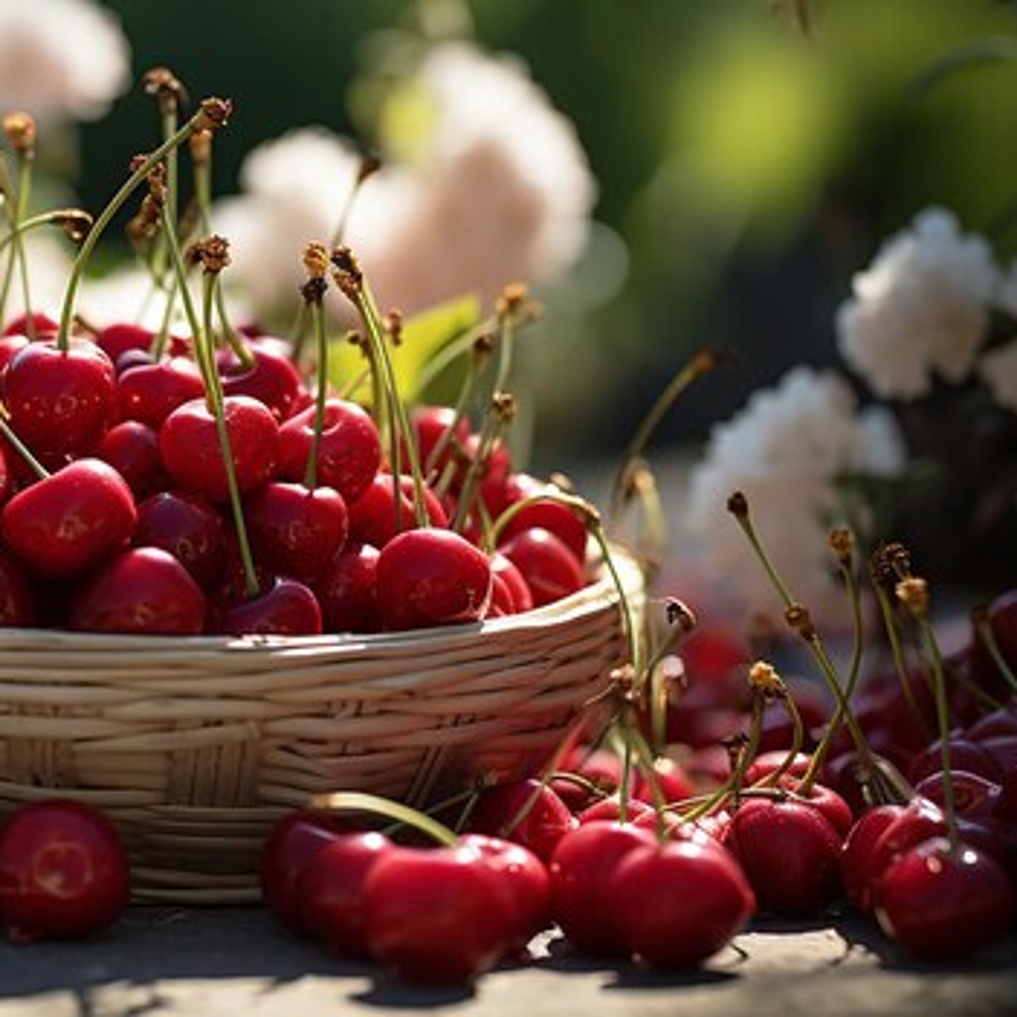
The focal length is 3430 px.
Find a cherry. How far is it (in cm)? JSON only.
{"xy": [679, 902], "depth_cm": 54.4}
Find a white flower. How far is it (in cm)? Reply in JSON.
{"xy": [789, 488], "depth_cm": 79.3}
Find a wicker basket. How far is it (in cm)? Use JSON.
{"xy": [140, 714], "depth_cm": 57.8}
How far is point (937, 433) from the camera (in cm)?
84.6
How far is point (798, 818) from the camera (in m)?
0.60
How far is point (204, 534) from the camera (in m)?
0.60
